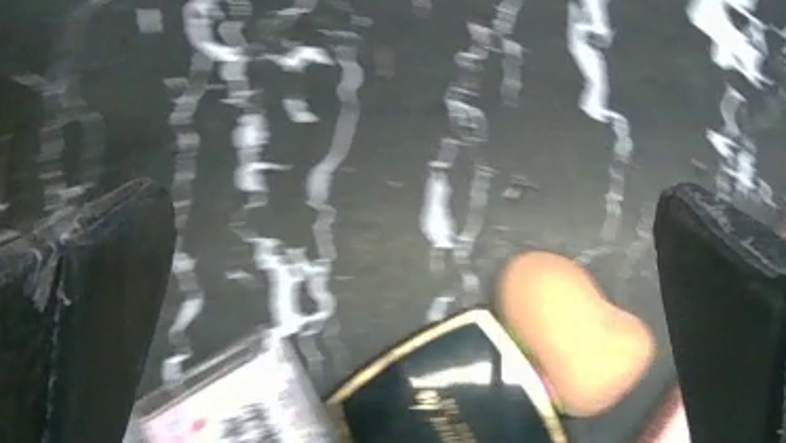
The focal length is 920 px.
From the image, the width of the tan egg-shaped sponge @ <582, 336> is estimated at 32 millimeters.
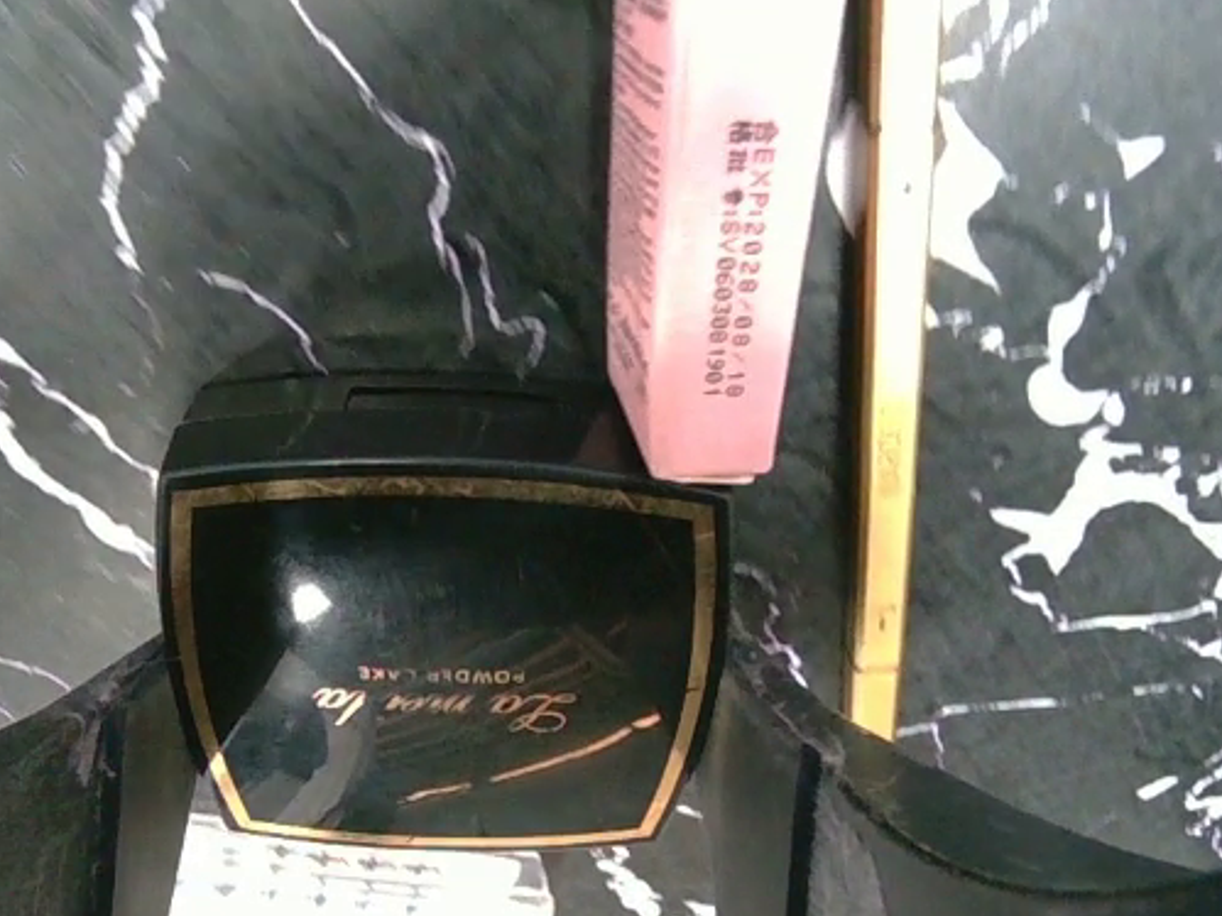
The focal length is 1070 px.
From the image, the width of the glossy square black compact @ <442, 584> is estimated at 65 millimeters.
